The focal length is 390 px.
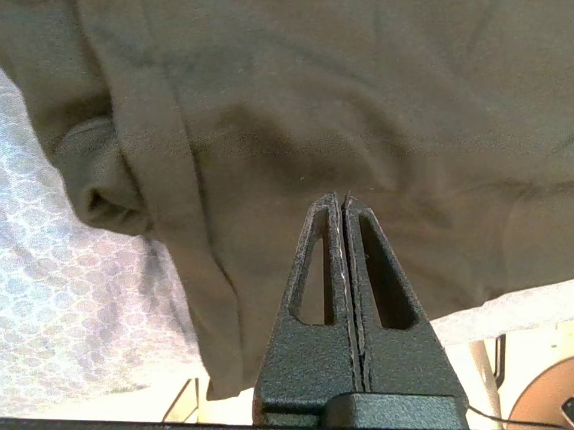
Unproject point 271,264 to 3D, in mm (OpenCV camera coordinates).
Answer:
(-6, 19, 150)

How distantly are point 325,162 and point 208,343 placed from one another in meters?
0.086

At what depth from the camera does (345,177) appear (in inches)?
5.44

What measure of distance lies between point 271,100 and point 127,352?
122 mm

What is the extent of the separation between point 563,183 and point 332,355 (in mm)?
143

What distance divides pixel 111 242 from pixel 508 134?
154 millimetres

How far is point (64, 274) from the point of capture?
14.2 cm

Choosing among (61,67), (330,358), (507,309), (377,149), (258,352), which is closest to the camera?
(330,358)

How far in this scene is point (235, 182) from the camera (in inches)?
5.24

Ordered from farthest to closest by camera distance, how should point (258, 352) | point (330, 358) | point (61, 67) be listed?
point (258, 352) → point (61, 67) → point (330, 358)

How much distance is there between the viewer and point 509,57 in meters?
0.141

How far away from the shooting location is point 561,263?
0.583 feet

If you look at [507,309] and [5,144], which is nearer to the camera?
[5,144]

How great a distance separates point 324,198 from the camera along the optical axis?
0.118 meters

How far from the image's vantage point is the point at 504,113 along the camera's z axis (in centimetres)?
14.5

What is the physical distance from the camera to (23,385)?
0.558 feet

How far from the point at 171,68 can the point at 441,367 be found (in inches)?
4.22

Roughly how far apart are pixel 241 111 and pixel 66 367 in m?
0.133

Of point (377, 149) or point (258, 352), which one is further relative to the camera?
point (258, 352)

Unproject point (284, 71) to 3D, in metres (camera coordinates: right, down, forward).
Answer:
(-0.001, -0.046, 0.124)

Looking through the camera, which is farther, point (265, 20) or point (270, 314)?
point (270, 314)

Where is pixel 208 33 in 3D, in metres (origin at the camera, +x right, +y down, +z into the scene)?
(-0.024, -0.055, 0.119)

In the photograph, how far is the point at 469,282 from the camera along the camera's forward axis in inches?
6.67
